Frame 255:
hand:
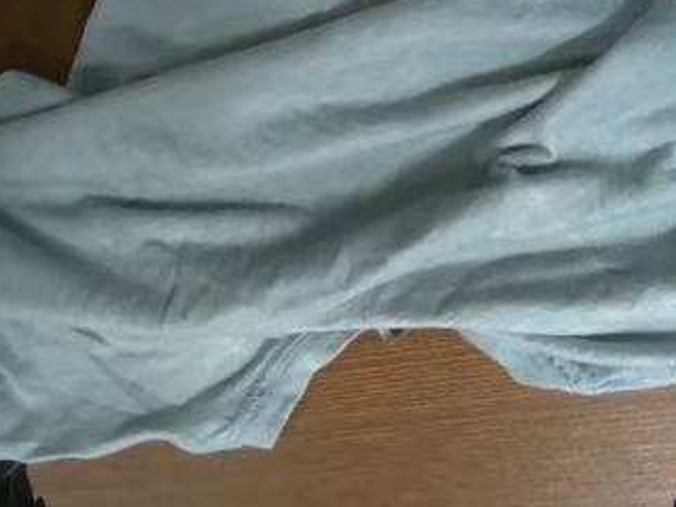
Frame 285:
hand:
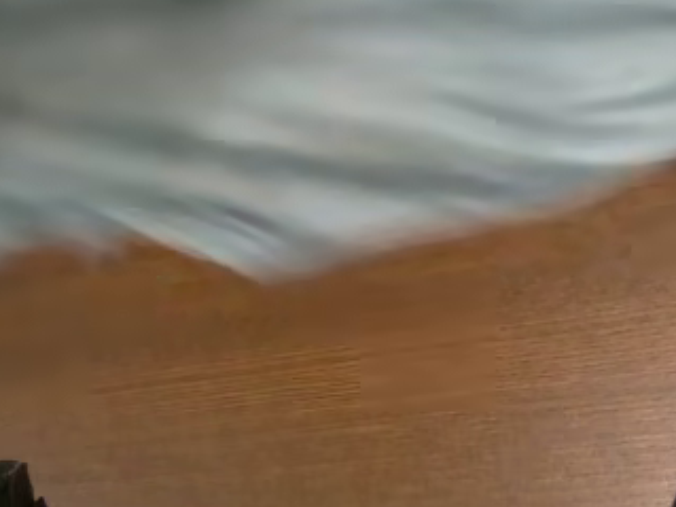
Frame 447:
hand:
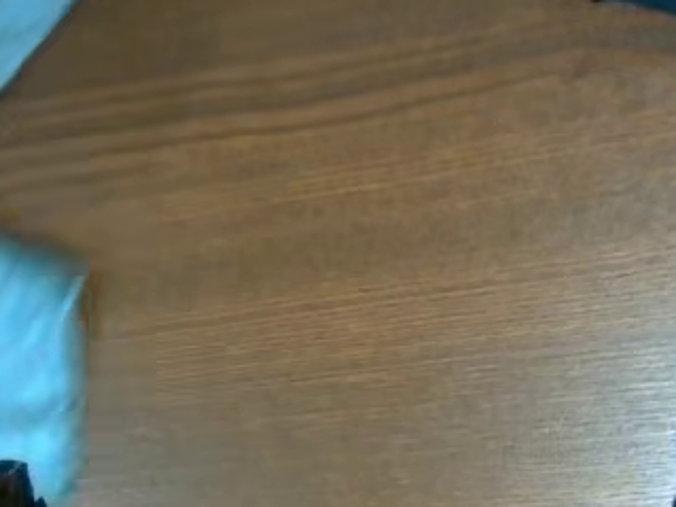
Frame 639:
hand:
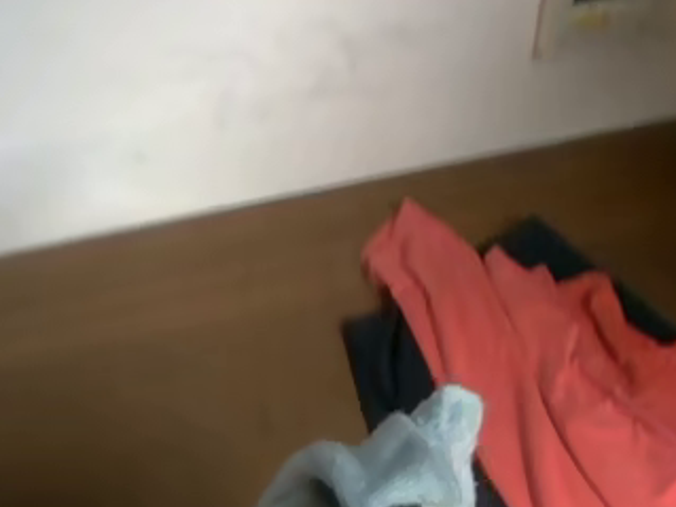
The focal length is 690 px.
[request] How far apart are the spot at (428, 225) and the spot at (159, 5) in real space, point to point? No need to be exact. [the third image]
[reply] Roughly 5 inches in a straight line.
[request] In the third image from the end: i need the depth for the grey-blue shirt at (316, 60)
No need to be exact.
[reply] Roughly 12 inches from the viewpoint.
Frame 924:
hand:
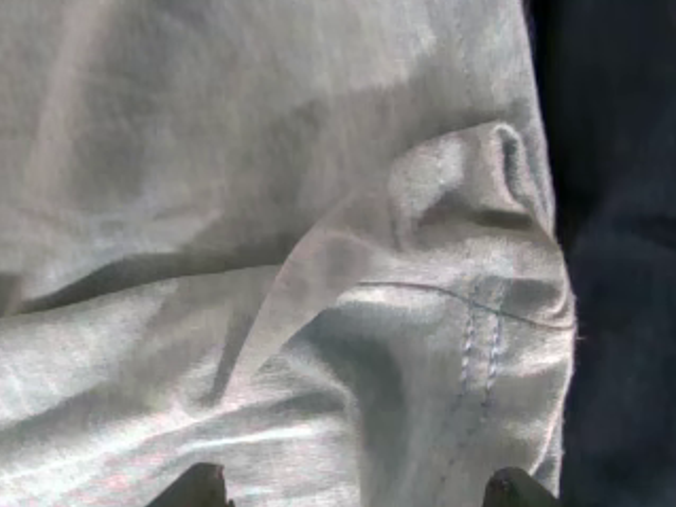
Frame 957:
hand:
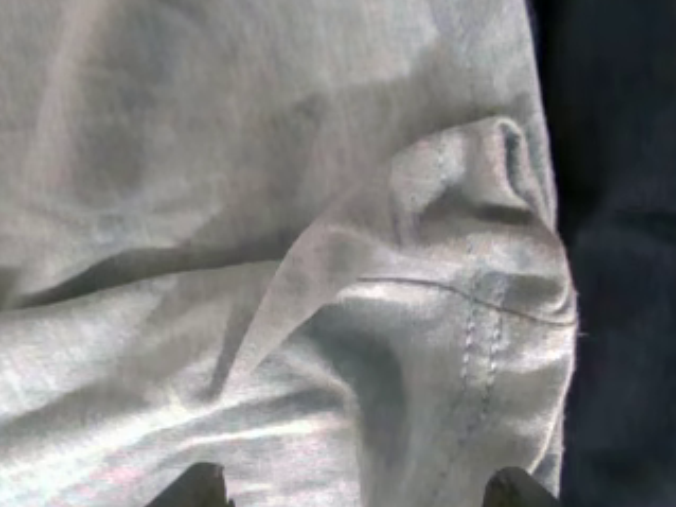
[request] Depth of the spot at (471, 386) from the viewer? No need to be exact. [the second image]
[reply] I'd estimate 12 inches.
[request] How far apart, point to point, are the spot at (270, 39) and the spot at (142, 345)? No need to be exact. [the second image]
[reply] Around 6 inches, point to point.
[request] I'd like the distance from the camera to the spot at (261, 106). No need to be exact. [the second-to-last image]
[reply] I'd say 6 inches.
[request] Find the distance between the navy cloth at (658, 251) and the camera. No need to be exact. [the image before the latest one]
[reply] 5 inches or so.
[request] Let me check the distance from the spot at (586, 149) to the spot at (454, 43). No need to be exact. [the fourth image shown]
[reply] Around 9 inches, point to point.
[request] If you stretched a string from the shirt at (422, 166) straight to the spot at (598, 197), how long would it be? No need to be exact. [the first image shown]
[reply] Estimated: 3 inches.
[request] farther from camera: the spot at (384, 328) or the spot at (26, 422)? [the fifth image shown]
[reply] I think the spot at (26, 422).
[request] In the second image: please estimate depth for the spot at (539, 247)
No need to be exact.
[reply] Estimated at 11 inches.
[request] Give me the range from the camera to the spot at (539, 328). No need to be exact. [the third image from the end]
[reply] The depth is 24 inches.
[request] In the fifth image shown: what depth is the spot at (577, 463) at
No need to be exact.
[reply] That's 5 inches.
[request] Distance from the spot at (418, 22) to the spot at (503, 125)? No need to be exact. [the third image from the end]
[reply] Straight line: 7 inches.
